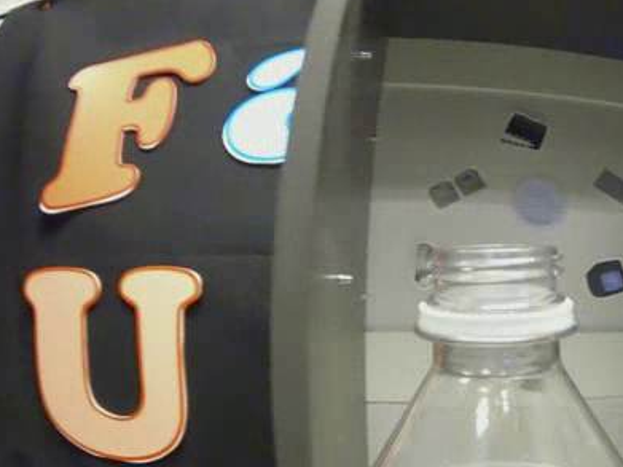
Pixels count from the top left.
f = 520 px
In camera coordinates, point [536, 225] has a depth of 48.2 cm.
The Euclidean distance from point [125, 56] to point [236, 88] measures 26.5 cm.
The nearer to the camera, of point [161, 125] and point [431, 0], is point [431, 0].
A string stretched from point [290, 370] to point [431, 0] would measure 43.3 cm.
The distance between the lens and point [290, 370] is 19.6 cm.
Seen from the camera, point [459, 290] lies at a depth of 10.1 cm.
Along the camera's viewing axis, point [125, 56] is 82.6 cm out.
